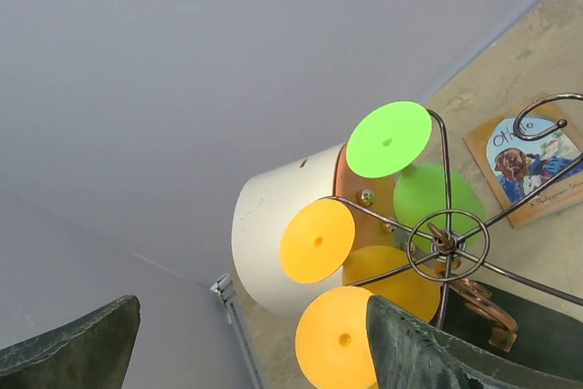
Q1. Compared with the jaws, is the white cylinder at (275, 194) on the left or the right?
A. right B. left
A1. A. right

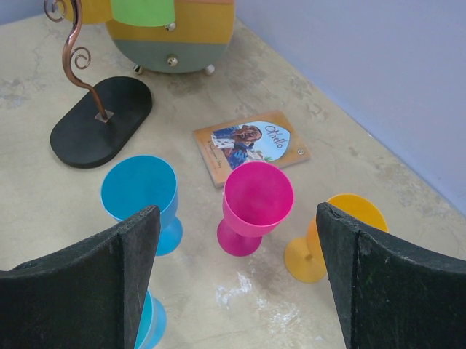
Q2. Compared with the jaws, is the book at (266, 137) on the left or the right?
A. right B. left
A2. A. right

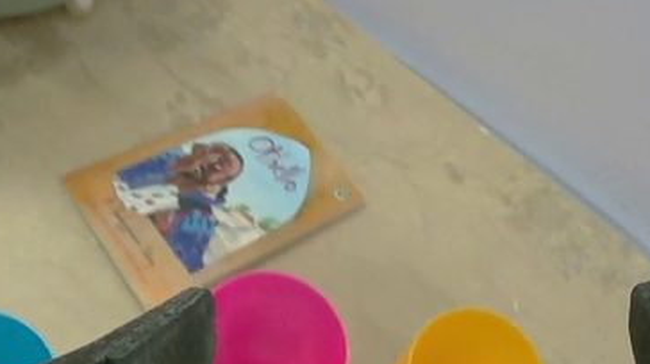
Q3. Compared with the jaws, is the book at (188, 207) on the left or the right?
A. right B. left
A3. B. left

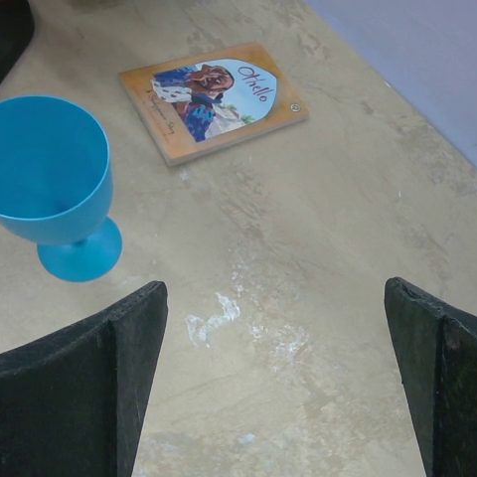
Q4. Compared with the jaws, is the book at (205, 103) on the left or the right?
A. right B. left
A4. B. left

